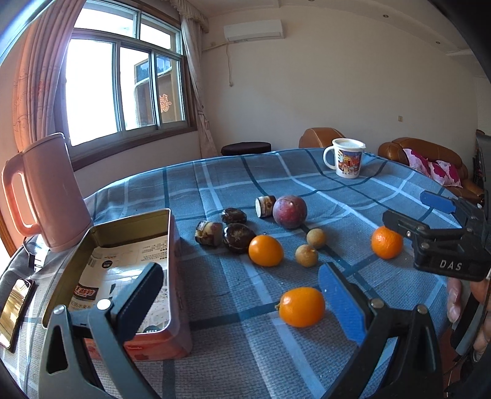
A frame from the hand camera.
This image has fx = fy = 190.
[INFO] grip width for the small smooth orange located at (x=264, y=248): 3.9 cm
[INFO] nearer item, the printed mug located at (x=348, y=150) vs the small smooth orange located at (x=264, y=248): the small smooth orange
